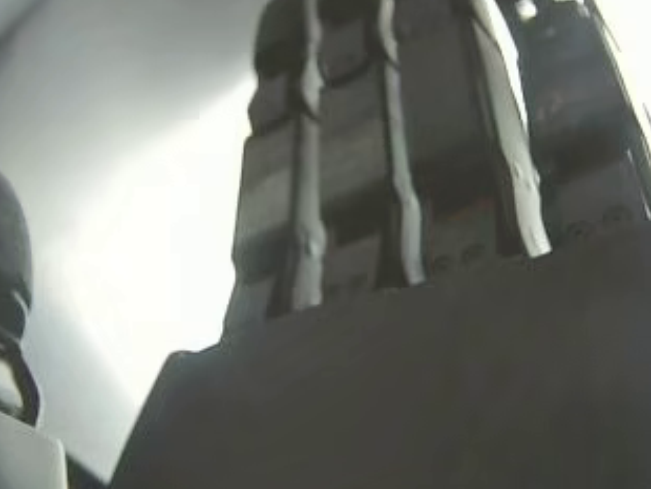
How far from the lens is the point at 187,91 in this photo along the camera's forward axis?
37.6 centimetres

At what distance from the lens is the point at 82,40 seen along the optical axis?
1.223ft

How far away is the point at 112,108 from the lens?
39.1 cm

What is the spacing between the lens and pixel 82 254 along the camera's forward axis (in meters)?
0.455

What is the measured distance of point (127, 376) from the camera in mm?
507

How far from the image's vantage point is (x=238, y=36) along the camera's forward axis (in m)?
0.352

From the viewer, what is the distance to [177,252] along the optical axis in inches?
17.18

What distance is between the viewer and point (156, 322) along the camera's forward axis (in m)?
0.473

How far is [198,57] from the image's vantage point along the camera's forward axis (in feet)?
1.194
